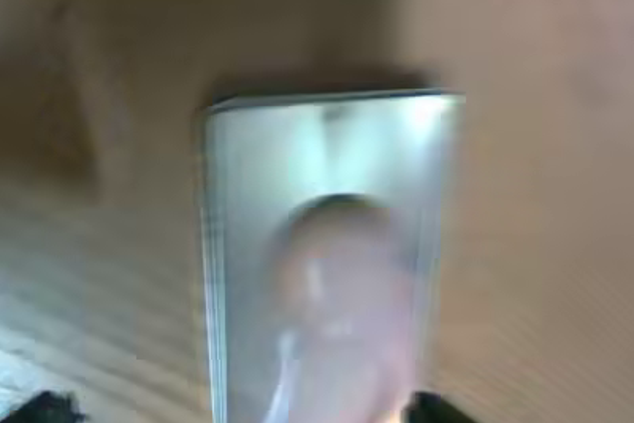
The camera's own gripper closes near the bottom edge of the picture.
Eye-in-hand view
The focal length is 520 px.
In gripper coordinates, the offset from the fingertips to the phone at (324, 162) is 2.4cm right, 2.8cm up and 6.8cm forward.
